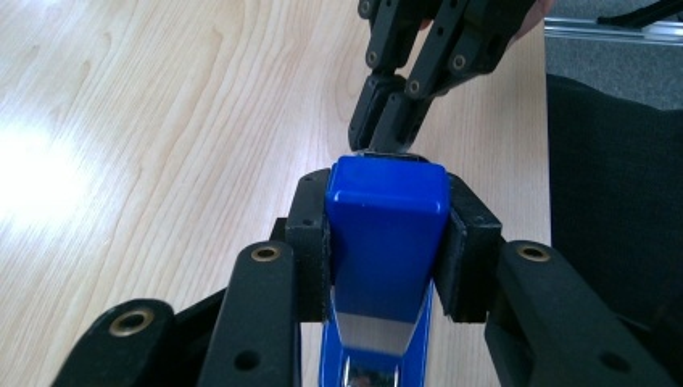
Query: What's the camera depth reading for the spot at pixel [640, 212]? In cm, please. Tell me briefly.
Result: 22.8 cm, roughly.
Query: The blue stapler at pixel [385, 234] nearer to the lens than the spot at pixel [115, 339]? Return a boolean.
Result: False
Query: which one closer to camera, the spot at pixel [99, 44] or the spot at pixel [21, 268]? Tell me briefly.
Result: Closer: the spot at pixel [21, 268]
